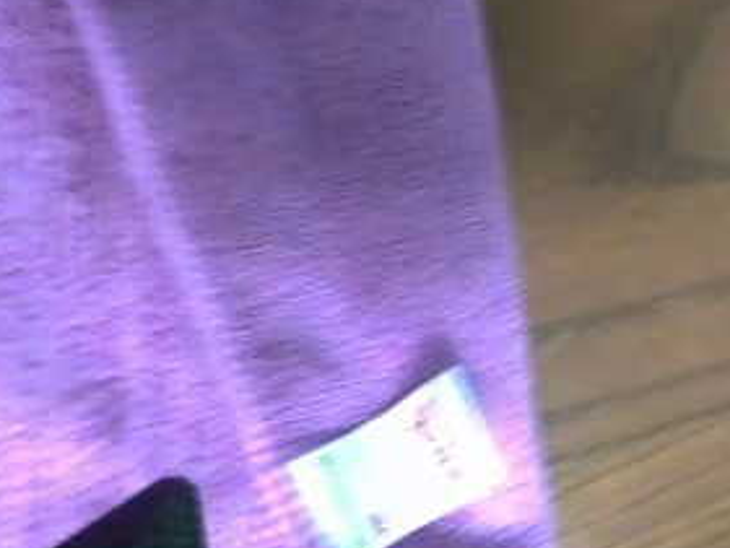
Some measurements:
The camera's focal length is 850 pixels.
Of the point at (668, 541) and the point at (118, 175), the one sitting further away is the point at (668, 541).
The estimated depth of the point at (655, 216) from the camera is 17.1 centimetres.
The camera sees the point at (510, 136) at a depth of 16.5 centimetres.
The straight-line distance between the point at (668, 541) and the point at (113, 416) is 12.0 centimetres.
